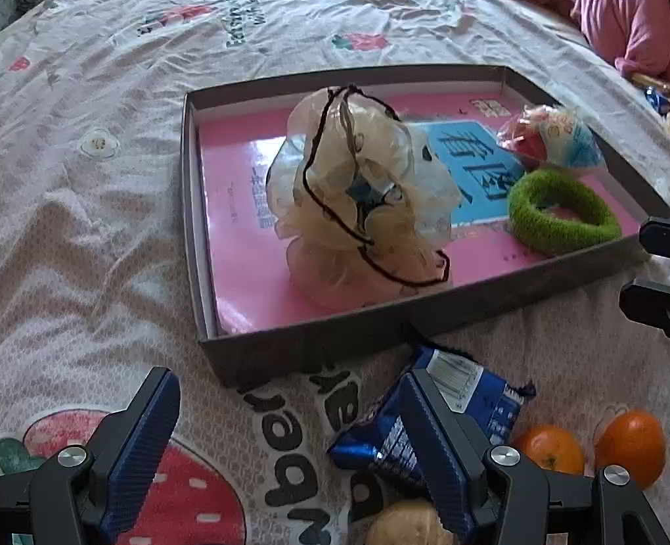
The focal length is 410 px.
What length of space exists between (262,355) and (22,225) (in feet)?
0.625

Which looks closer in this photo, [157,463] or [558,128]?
[157,463]

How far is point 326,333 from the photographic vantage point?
0.157 metres

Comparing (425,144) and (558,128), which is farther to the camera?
(558,128)

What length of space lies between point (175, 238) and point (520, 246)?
19.8 centimetres

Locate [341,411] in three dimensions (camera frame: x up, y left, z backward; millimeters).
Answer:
(-55, -3, -155)

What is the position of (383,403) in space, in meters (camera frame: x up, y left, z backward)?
(-0.049, -0.019, -0.146)

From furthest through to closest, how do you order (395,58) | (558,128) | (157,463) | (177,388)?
(395,58) → (558,128) → (177,388) → (157,463)

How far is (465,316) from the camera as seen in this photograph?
182 mm

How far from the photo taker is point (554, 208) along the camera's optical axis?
244mm

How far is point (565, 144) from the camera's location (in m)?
0.231

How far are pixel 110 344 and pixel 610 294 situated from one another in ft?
0.919

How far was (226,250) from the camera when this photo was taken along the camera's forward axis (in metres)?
0.211

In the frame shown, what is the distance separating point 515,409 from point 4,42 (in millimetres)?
843

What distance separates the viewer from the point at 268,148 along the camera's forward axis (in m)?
0.277

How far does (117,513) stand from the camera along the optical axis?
0.062 meters

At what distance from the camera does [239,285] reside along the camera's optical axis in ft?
0.639

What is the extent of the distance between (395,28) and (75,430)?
546mm

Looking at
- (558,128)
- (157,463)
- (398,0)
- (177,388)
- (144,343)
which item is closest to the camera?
(157,463)

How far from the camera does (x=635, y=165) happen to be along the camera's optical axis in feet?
0.995

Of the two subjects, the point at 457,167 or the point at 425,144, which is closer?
the point at 425,144

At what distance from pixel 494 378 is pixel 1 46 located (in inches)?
31.77

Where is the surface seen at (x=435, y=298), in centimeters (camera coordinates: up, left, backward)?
(-1.1, -4.1, -16.1)
